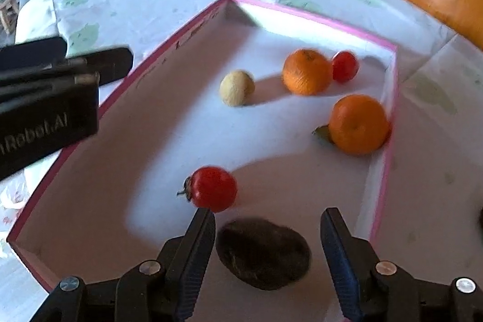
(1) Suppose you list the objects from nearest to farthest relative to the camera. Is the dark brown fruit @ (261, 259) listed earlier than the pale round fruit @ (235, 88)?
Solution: yes
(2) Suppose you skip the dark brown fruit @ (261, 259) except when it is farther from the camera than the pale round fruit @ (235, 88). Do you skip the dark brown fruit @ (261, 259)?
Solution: yes
